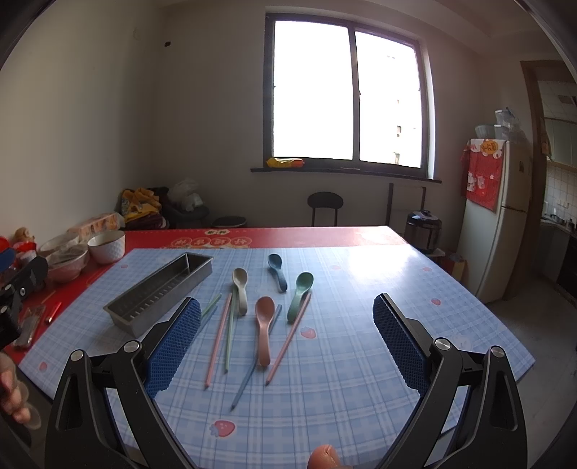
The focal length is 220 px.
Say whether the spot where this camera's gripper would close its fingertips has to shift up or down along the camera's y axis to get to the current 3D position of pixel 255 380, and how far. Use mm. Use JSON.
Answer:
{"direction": "down", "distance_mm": 152}

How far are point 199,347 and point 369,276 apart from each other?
1.346 feet

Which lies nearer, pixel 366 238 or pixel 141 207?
pixel 366 238

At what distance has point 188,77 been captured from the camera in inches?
47.31

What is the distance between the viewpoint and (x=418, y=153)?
5.292 ft

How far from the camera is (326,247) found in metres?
0.70

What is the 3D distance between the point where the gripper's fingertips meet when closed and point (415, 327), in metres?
0.08

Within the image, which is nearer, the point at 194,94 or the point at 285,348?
the point at 285,348

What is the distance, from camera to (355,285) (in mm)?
481

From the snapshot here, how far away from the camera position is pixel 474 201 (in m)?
1.32

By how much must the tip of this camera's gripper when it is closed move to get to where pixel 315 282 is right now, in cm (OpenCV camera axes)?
(6.8, 6.1, 37.1)

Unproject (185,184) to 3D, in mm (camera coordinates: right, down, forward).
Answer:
(-619, -346, 1276)

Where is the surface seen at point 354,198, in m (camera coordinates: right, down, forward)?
(0.514, -0.305, 1.571)

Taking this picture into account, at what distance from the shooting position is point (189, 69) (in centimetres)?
117.7

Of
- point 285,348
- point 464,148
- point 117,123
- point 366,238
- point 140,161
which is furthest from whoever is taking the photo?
point 464,148

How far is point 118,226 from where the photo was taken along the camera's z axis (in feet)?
2.85

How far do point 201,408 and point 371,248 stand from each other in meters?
0.64

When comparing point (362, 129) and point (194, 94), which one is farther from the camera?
point (362, 129)

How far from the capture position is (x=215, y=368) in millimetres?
270

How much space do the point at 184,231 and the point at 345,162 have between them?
1280mm

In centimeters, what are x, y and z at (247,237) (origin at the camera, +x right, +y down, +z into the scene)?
(-13.1, -0.9, 77.7)

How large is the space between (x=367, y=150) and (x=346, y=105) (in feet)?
1.32

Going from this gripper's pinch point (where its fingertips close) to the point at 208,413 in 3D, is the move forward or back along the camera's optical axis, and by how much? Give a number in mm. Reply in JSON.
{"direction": "forward", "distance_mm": 68}

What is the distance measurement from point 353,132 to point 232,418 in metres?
1.80

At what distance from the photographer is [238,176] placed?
148.4 cm

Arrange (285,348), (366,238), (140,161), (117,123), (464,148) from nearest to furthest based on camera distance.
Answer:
(285,348) < (366,238) < (117,123) < (140,161) < (464,148)

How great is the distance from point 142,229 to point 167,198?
0.37m
